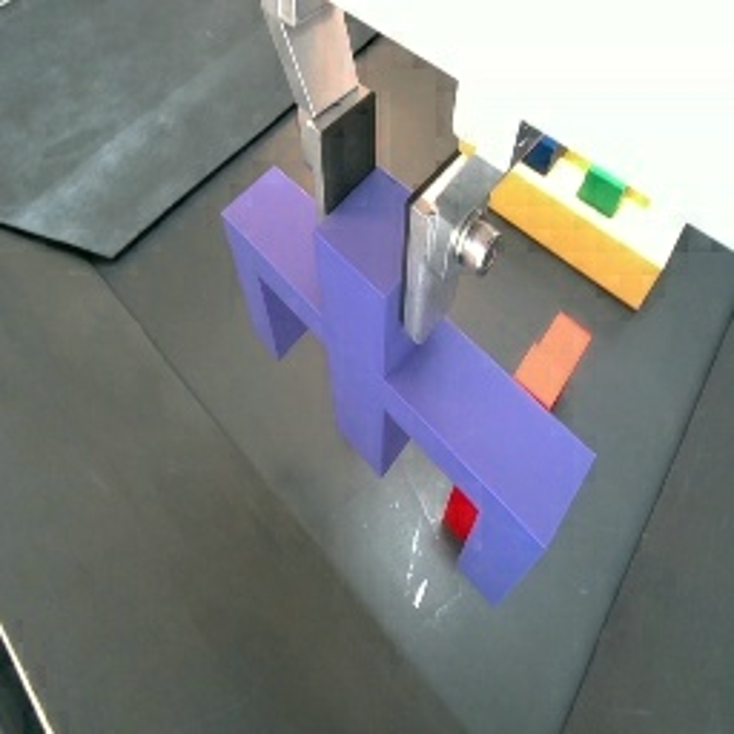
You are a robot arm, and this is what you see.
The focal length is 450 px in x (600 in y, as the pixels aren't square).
The camera is separated from point <268, 394> by 0.444 m.
From the lens, point <233, 465> is about 0.392 m away.
The Euclidean distance from point <477, 377> to point <420, 560> measures 0.252 m.
The range from the camera to point <116, 273> is 0.515 m.
The straight-line distance between point <233, 465> and point <268, 394> is 0.071 m.
The camera is separated from point <420, 560> by 0.375 m.
The segment joining point <388, 84> and point <116, 273> has a length of 0.414 m.
The scene depth at point <497, 695> is 0.334 m.
